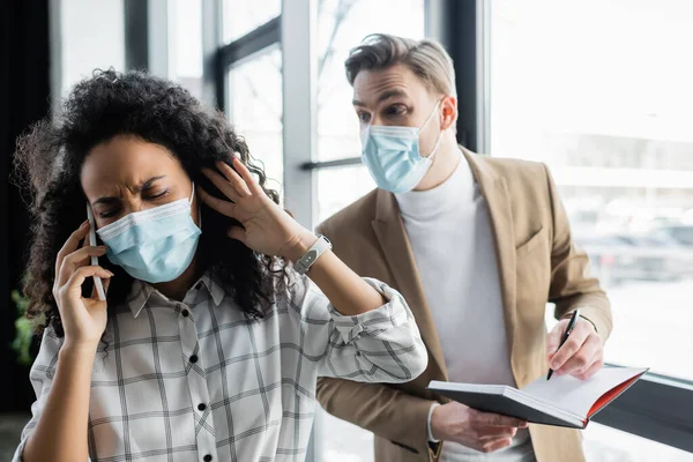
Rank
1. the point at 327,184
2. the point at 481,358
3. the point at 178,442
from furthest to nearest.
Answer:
the point at 327,184 > the point at 481,358 > the point at 178,442

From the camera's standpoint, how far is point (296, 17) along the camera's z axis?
9.86 feet

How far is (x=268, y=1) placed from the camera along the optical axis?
344 cm

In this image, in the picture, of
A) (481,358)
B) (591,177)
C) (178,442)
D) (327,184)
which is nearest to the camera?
(178,442)

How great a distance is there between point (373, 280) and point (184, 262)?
0.38 m

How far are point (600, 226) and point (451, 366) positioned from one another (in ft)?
2.15

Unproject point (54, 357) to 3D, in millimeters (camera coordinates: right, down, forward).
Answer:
(-548, 238, 1180)

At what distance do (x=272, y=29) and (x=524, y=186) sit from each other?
2178 mm

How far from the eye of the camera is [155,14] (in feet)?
12.9

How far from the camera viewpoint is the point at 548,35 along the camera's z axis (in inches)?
74.5

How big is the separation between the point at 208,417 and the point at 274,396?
13cm

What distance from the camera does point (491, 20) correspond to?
2.03m

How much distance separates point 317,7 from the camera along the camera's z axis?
3.06 metres

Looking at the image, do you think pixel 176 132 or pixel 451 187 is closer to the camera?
pixel 176 132

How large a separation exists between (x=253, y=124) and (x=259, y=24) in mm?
555

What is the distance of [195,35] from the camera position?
4121 millimetres

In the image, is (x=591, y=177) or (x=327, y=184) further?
(x=327, y=184)

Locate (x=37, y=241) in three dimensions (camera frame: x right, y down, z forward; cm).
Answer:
(-67, 2, 135)

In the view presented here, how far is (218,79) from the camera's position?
4.14 metres

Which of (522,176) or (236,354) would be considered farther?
(522,176)

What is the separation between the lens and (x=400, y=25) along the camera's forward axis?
8.10 feet

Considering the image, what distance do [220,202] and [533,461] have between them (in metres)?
0.91

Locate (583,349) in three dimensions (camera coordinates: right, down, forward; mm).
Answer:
(482, 240, 1273)
